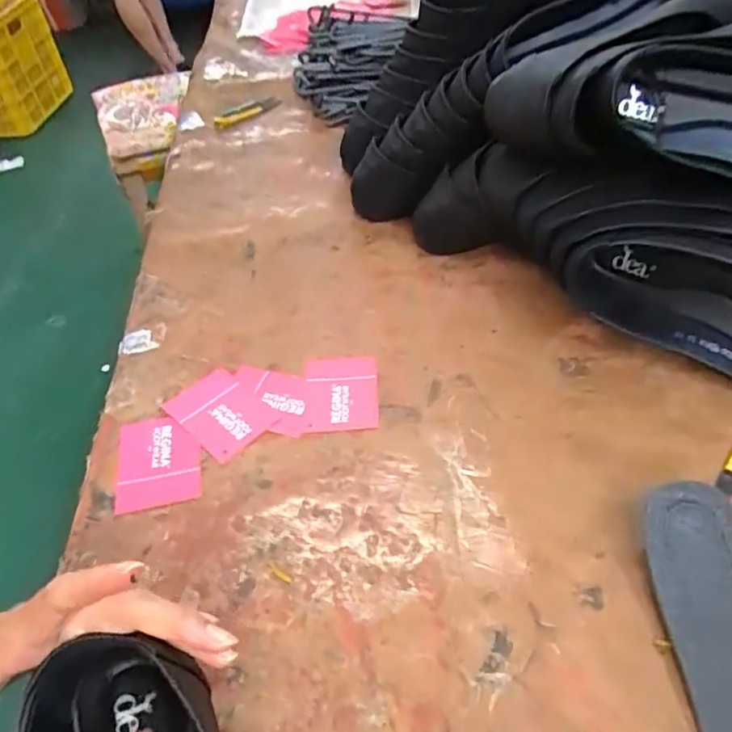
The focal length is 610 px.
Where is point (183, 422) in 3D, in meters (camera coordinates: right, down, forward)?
(-0.134, 0.041, 0.446)

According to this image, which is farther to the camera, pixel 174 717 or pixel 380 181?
pixel 380 181

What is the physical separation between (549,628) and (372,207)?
0.447m

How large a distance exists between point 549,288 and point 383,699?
1.156ft

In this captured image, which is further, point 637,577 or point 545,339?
point 545,339

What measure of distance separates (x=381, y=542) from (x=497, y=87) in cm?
34.4

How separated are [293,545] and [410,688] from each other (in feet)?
0.356

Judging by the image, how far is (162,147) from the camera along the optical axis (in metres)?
1.201

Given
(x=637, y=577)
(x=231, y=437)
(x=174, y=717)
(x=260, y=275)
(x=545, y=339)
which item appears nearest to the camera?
(x=174, y=717)

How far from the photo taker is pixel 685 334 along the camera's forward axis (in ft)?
1.427

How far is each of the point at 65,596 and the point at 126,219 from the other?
1.994 metres

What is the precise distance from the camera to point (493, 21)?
0.590m

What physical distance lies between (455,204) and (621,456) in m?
0.247

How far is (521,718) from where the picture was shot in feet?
0.983

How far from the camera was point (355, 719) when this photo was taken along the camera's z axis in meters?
0.303

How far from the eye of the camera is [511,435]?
421 millimetres

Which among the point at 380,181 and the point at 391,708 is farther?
the point at 380,181

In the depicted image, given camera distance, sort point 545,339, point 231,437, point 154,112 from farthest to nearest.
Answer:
point 154,112
point 545,339
point 231,437

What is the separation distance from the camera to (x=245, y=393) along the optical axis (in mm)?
465

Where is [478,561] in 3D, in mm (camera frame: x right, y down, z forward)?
(67, 115, 358)

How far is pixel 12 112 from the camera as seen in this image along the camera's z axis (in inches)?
94.94

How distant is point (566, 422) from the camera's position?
42.4 centimetres

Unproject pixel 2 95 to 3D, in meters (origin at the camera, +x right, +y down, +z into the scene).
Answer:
(-1.432, -1.063, 2.383)
